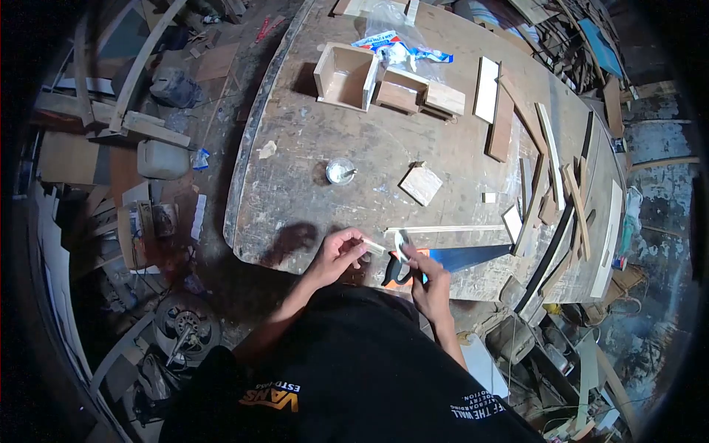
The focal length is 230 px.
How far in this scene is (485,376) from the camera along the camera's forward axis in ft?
3.76

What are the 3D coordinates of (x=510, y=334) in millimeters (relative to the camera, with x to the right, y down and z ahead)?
(1119, 784, 1278)

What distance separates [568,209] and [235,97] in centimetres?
210.8

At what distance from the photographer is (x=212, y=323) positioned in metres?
1.32

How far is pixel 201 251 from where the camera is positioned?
136.7 cm

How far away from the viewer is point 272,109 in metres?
0.61

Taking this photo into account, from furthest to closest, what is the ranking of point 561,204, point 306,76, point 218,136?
point 218,136 → point 561,204 → point 306,76

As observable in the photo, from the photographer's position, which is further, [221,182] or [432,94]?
[221,182]

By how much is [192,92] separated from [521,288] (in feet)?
7.65

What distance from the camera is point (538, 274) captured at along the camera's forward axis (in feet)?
2.49

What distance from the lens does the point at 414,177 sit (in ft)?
2.18

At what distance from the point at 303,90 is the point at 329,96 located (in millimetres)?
93

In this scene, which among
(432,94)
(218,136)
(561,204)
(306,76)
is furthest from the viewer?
(218,136)

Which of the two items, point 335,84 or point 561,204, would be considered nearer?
point 335,84

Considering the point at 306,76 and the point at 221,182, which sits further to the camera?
the point at 221,182

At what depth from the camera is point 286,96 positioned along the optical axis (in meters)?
0.61

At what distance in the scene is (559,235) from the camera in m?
0.74

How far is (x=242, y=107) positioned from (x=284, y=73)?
942 millimetres

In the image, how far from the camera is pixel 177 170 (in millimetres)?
1109

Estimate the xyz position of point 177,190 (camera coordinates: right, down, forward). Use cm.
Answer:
(-133.2, -27.7, 124.5)

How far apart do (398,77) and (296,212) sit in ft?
1.70

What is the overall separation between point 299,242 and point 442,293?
17.43 inches

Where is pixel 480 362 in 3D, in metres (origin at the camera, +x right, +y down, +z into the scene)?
(0.873, 0.968, 1.268)
